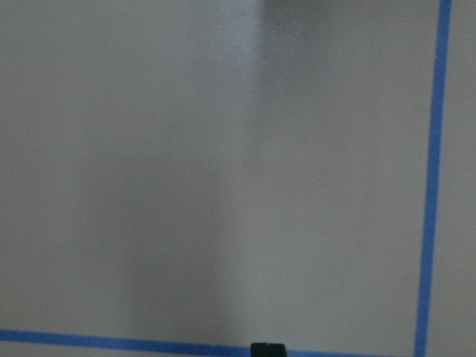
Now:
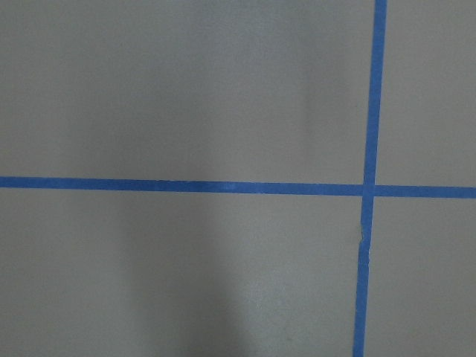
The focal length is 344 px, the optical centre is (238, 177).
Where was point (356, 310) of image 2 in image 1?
out of view
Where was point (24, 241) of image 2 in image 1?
out of view
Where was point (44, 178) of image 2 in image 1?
[81, 336]
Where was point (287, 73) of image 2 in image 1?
[337, 239]
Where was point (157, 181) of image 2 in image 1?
[198, 345]
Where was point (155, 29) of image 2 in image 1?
[206, 190]
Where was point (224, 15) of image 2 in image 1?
[276, 179]
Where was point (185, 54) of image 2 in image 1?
[235, 216]
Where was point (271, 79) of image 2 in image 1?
[321, 244]
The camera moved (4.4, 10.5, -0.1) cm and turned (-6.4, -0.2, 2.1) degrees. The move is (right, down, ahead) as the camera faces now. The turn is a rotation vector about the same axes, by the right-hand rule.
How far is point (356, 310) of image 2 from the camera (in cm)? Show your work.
In image 1: out of view, so can't triangulate
Estimated depth ≈ 31.0 cm
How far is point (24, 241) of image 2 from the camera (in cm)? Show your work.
In image 1: out of view, so can't triangulate
Estimated depth ≈ 31.0 cm
